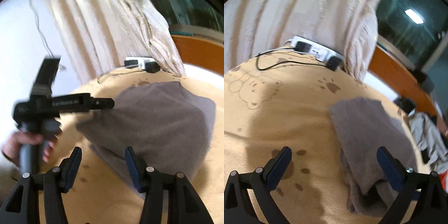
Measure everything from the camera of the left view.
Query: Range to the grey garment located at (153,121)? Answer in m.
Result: Approx. 0.182 meters.
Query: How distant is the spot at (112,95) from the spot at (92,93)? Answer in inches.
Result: Approx. 3.5 inches.
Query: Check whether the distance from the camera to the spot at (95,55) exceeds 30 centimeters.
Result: Yes.
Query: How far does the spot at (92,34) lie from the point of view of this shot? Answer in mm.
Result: Approx. 487 millimeters.
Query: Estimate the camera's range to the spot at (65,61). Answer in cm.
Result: Approx. 88.0 centimeters.
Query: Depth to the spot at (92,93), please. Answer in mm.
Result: Approx. 383 millimeters.
